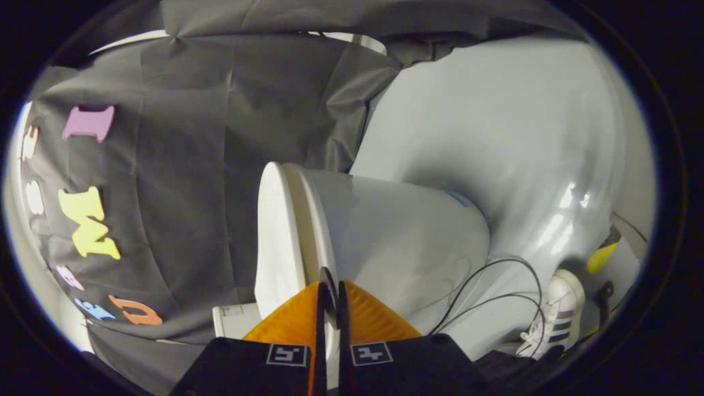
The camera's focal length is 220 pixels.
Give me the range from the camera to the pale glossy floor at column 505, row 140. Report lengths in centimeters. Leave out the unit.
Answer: 31.1
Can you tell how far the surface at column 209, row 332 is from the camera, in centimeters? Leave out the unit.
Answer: 96.7
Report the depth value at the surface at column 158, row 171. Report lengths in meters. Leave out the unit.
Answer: 0.642
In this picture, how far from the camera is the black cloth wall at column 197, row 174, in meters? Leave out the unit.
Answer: 0.766
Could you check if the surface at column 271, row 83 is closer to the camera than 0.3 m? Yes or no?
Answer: no
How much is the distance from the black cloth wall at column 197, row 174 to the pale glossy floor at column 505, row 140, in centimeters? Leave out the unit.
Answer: 104.2
